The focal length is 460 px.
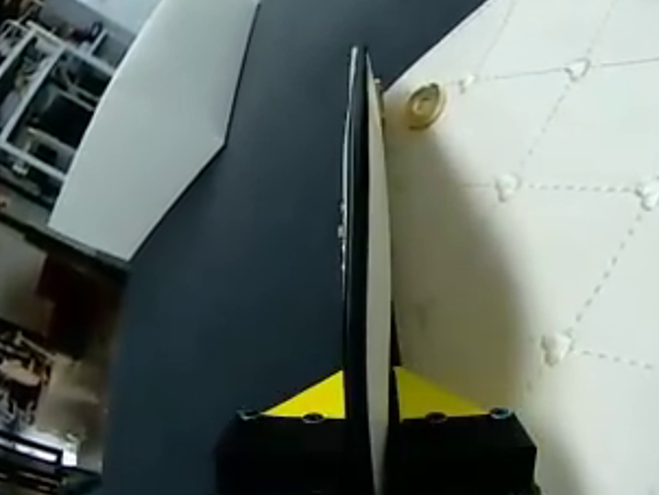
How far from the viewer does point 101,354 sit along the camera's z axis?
3.774 meters

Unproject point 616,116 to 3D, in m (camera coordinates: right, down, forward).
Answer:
(0.104, -0.047, 0.140)

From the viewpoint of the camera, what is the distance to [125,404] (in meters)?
0.483

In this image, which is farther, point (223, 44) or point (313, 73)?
point (223, 44)

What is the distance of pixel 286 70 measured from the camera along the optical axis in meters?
0.453

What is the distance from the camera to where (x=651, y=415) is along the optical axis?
8.7 cm

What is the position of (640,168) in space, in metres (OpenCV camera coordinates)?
(0.095, -0.023, 0.117)

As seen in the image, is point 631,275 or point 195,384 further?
point 195,384

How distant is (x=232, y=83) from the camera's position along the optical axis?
0.560m

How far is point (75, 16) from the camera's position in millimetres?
3789

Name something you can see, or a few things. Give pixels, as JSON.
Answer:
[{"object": "small brass snap", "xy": [422, 107]}]

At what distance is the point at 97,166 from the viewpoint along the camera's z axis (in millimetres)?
526

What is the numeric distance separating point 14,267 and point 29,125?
1.357 metres

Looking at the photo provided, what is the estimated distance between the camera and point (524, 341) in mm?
121

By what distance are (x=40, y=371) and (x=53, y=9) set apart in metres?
3.563

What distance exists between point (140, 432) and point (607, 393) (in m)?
0.442

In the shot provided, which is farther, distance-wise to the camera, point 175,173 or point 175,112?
point 175,173

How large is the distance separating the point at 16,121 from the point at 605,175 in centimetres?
376.9
